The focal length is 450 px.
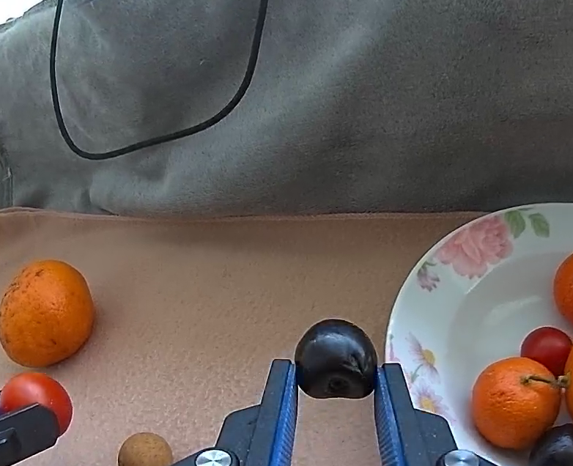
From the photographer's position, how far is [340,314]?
236mm

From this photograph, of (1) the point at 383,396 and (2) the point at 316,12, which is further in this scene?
(2) the point at 316,12

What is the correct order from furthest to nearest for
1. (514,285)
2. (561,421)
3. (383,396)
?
1. (514,285)
2. (561,421)
3. (383,396)

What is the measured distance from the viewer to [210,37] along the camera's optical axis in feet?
0.768

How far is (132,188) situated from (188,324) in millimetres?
130

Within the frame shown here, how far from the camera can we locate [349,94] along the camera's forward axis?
0.213 meters

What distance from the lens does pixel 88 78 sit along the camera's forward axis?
273 mm

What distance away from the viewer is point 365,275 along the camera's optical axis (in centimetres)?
25.2

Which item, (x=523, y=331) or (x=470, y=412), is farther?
(x=523, y=331)

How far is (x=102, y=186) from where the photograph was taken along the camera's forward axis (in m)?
0.358

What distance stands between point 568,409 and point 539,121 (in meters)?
0.138

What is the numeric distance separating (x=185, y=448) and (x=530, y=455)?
0.510 ft

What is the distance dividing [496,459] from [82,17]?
0.317 meters

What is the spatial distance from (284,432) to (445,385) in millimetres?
108

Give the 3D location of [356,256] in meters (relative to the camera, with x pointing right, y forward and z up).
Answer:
(0.041, 0.264, -0.013)

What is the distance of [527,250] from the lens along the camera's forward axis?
213 mm

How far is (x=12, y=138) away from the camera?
370 millimetres

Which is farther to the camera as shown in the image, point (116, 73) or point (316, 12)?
point (116, 73)

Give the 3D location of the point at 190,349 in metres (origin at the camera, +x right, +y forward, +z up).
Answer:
(-0.055, 0.246, -0.065)

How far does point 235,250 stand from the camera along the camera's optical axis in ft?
0.983

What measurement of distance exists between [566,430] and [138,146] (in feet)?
0.816

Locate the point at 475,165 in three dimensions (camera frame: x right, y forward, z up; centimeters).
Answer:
(10.0, 22.4, 3.7)

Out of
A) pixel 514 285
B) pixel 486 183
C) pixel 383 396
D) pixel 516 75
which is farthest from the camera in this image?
pixel 486 183
